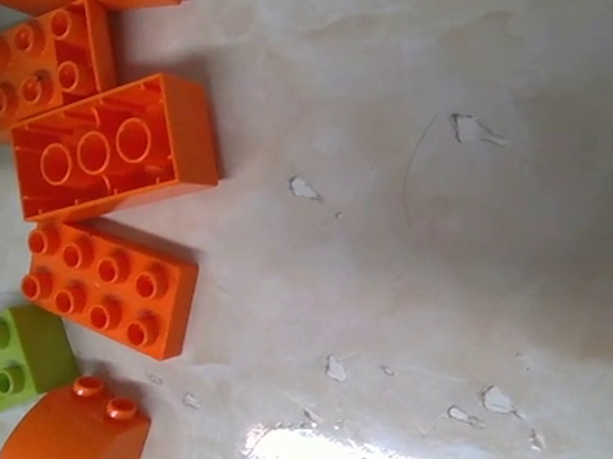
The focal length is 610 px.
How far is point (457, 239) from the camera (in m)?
0.16
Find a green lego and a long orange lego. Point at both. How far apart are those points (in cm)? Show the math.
Green lego: at (17, 357), depth: about 20.6 cm
Long orange lego: at (51, 62), depth: about 19.0 cm
Offset across the image: about 9.7 cm
Depth offset = 20.6 - 19.0 = 1.6 cm
Straight-line distance = sqrt(offset across the image^2 + depth offset^2) = sqrt(9.7^2 + 1.6^2) = 9.8 cm
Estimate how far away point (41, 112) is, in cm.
19.4
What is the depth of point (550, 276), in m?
0.16
